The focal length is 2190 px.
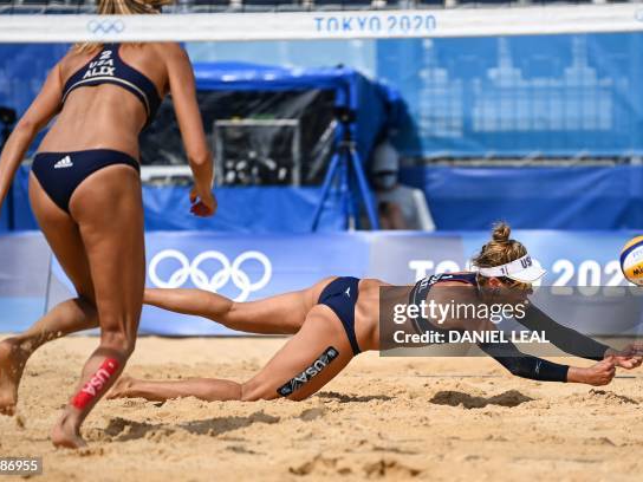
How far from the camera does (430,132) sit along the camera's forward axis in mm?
21504

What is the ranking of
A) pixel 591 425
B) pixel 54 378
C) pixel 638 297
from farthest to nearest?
pixel 638 297
pixel 54 378
pixel 591 425

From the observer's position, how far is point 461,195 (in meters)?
21.6

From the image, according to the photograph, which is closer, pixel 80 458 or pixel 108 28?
pixel 80 458

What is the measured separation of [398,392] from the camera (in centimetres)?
1106

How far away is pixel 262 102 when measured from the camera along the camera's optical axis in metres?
21.5

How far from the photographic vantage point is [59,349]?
584 inches

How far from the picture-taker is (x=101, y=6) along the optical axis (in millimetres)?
8271

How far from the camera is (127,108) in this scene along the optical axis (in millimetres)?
7947

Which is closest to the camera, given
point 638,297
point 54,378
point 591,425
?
point 591,425

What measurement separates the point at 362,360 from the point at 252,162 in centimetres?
767

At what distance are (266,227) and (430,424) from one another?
12.1 m

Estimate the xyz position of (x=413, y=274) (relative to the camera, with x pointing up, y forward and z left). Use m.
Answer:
(-0.25, 16.11, -0.67)

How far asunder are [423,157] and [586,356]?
37.0 feet

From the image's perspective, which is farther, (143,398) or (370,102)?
(370,102)

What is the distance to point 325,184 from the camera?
19.4m

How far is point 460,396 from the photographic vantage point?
35.1 feet

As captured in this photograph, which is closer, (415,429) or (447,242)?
(415,429)

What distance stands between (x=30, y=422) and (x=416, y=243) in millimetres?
7469

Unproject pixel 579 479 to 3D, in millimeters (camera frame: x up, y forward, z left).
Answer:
(-757, 6975, -821)

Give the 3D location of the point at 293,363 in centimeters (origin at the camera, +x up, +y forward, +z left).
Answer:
(-54, 973, 12)

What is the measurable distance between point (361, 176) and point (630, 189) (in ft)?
9.81

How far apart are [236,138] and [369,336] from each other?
1156cm
